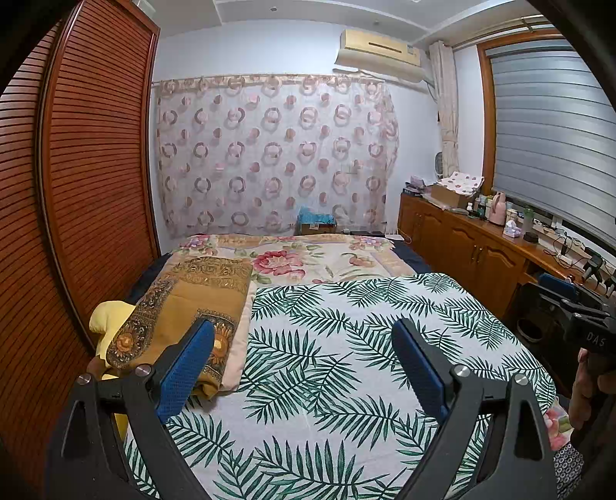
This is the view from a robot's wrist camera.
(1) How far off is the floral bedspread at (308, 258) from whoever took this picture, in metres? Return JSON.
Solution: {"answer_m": 1.29}
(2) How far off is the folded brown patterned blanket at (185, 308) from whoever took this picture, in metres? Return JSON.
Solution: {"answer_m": 0.31}
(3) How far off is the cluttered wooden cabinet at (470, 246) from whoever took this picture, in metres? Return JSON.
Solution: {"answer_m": 1.35}
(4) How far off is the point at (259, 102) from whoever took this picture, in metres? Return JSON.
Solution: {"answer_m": 1.73}
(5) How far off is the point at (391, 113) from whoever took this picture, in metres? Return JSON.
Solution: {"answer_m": 1.86}
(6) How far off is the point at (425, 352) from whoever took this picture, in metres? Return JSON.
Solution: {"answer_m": 0.08}
